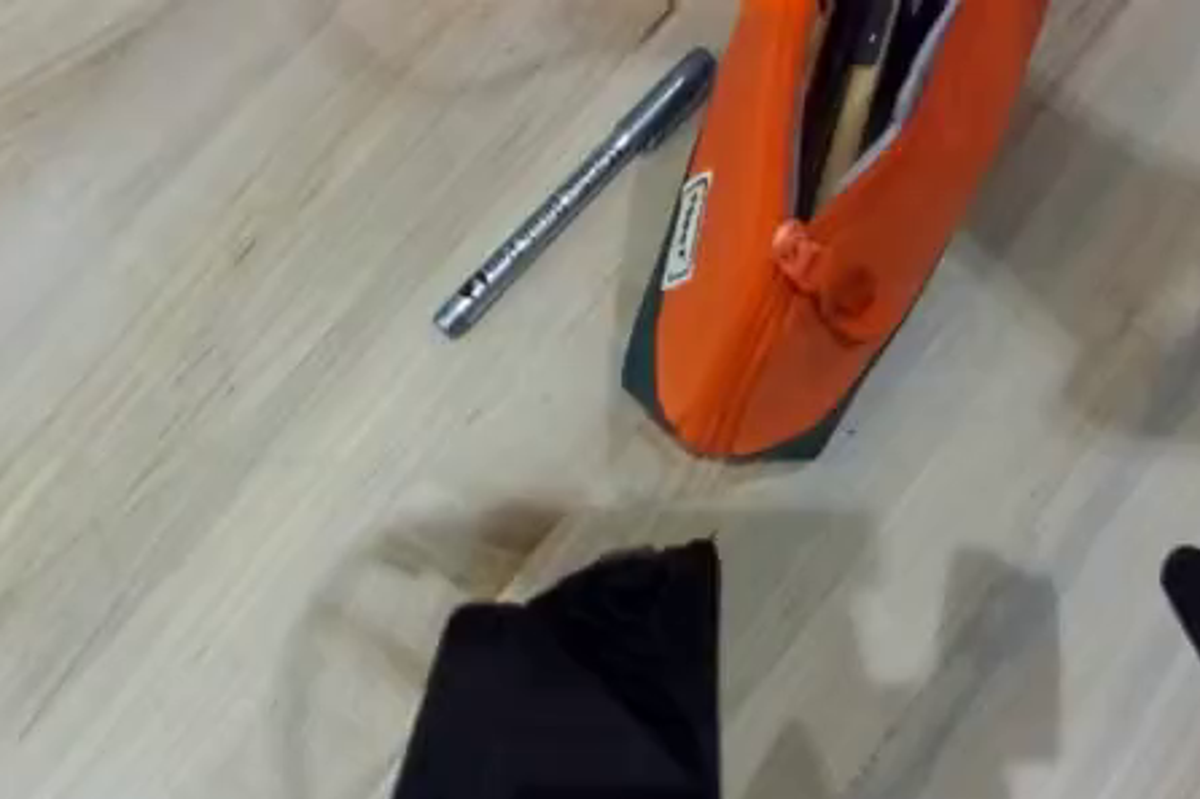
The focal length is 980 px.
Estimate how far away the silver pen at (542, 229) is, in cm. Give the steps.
Actual span ≈ 14.4 cm
Endpoints: (441, 331), (713, 59)
Span in the image = √((713 - 441)² + (331 - 59)²) = 385 px
Distance = focal length · actual span / span in the image = 980 · 14.4 / 385 = 36.7 cm
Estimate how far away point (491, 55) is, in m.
0.363
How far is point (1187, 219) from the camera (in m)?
0.384
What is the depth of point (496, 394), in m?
0.348
